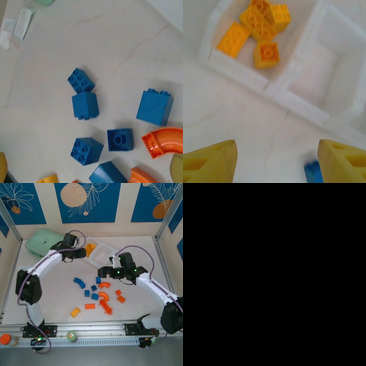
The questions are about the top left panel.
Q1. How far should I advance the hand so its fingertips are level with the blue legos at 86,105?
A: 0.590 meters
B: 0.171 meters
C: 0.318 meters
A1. B

